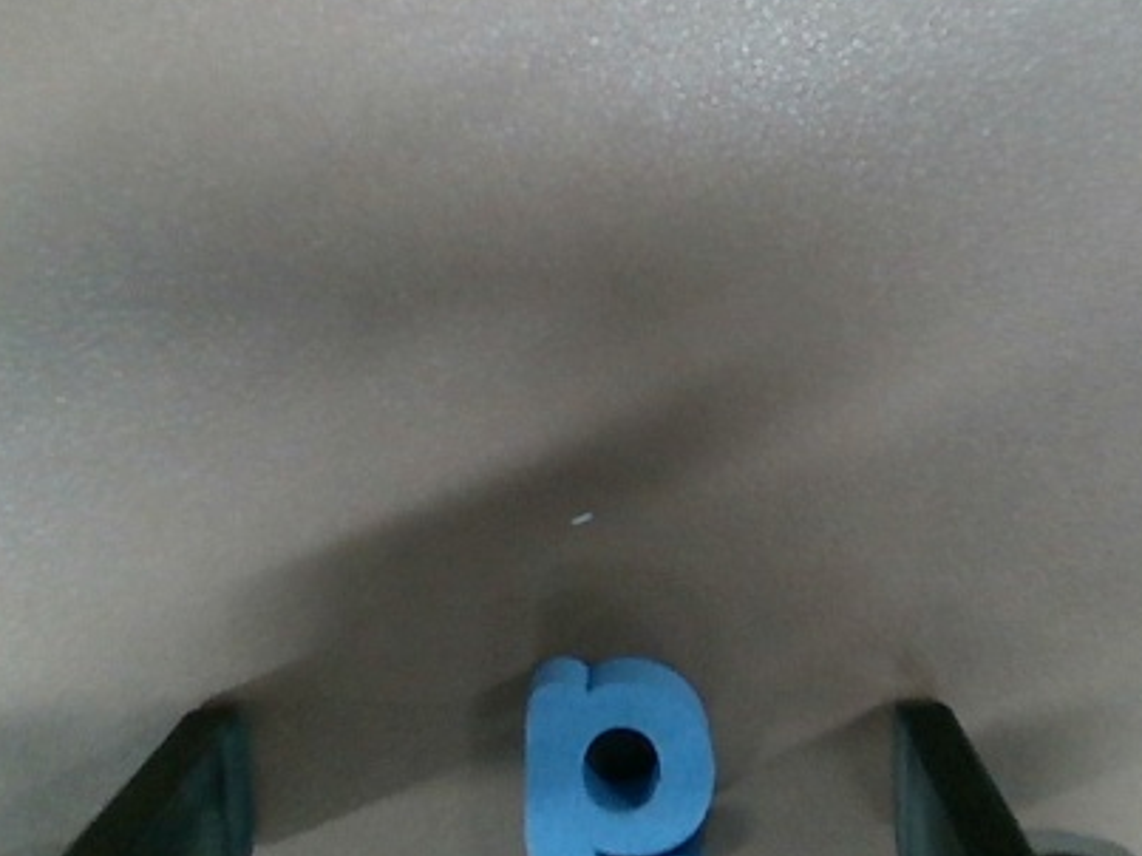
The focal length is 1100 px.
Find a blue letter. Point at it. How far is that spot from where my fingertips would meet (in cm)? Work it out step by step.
Where the fingertips would meet: pixel (574, 724), depth ≈ 16.4 cm
Blue letter: pixel (619, 729), depth ≈ 14.2 cm
Forward = object depth - fingertip depth = 14.2 - 16.4 = -2.2 cm
Right of the fingertips ≈ 0.7 cm
Down from the fingertips ≈ -0.7 cm
Straight-line distance = sqrt(forward^2 + right^2 + down^2) = sqrt((-2.2)^2 + 0.7^2 + (-0.7)^2) = 2.4 cm
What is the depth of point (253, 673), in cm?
14.1
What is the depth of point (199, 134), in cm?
13.1
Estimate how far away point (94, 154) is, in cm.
13.1
